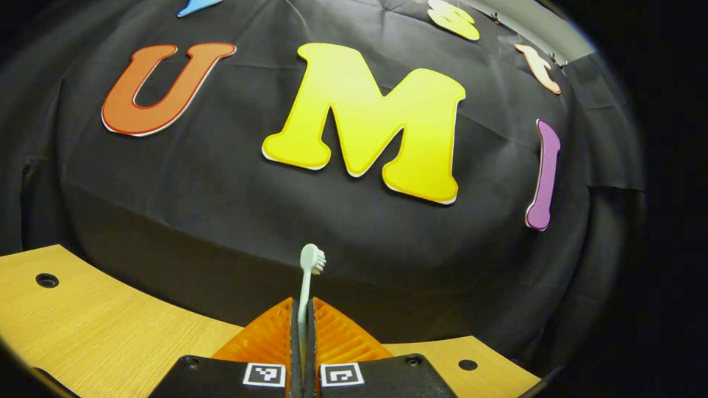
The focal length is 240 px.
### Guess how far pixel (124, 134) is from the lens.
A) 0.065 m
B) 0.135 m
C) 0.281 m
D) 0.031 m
C)

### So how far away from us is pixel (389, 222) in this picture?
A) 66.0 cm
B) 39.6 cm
B)

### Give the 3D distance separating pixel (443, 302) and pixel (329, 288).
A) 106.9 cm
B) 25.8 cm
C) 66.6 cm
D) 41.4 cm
B)

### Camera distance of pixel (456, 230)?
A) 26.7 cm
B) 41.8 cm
B)

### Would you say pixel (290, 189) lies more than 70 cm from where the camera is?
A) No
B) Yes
A)

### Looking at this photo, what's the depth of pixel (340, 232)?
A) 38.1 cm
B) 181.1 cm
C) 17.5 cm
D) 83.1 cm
A)

